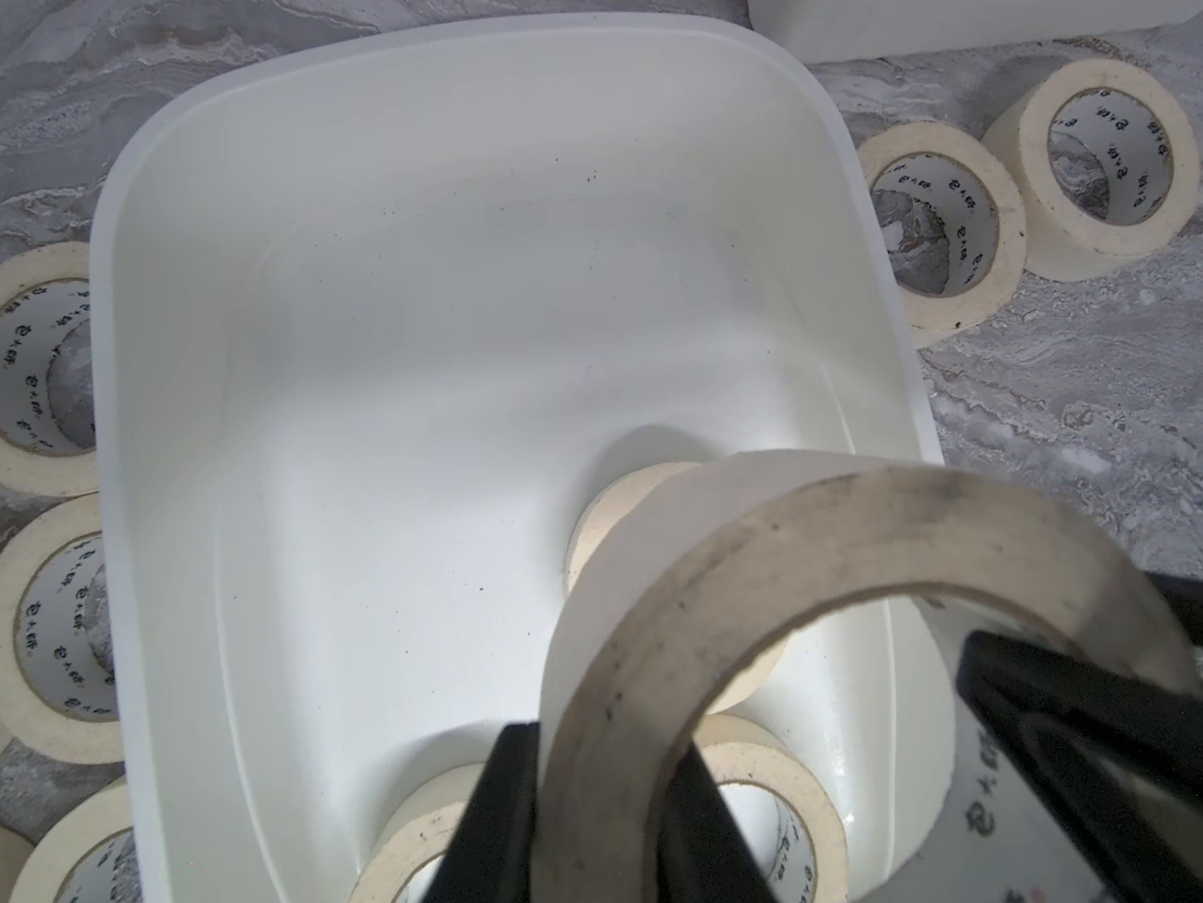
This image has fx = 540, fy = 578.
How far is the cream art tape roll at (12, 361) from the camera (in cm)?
24.2
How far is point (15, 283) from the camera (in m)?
0.257
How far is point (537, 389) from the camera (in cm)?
30.7
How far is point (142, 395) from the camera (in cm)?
21.6
